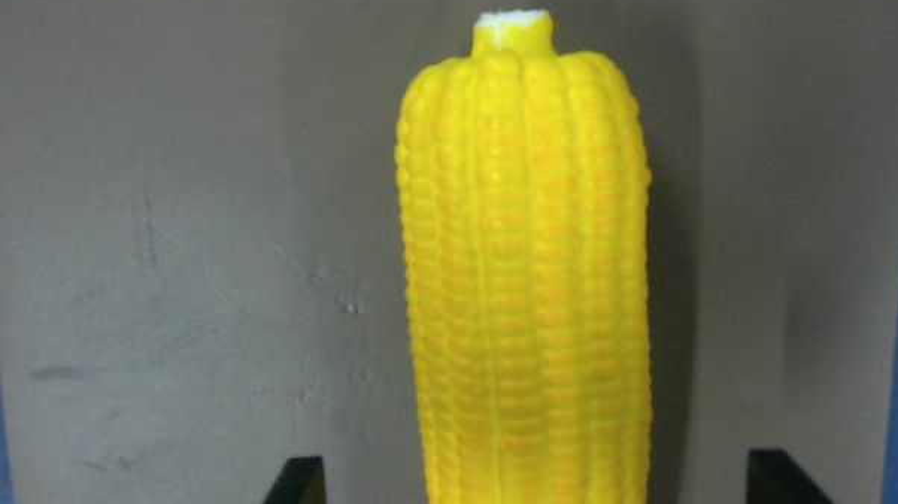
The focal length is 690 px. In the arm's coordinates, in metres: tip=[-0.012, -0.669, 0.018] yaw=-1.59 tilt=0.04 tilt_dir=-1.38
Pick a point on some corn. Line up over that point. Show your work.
Corn: at (522, 157)
Spot straight below the gripper: (531, 469)
Gap right in the image ≈ -0.003 m
Gap up in the image ≈ 0.072 m
Image right, in the arm's axes = (cos(yaw), sin(yaw)) = (cos(-1.59), sin(-1.59)) = (-0.019, -1.000)
Image up, in the arm's axes = (-sin(yaw), cos(yaw)) = (1.000, -0.019)
Move = gap right · image right + gap up · image up = -0.003 · (-0.019, -1.000) + 0.072 · (1.000, -0.019) = (0.072, 0.002) m
New position = tip + move = (-0.012, -0.669) + (0.072, 0.002) = (0.060, -0.667) m
Length of the move = √(0.072² + 0.002²) = 0.072 m
Lined up before the move (within 0.02 m)? 0.072 ≥ 0.02, so no
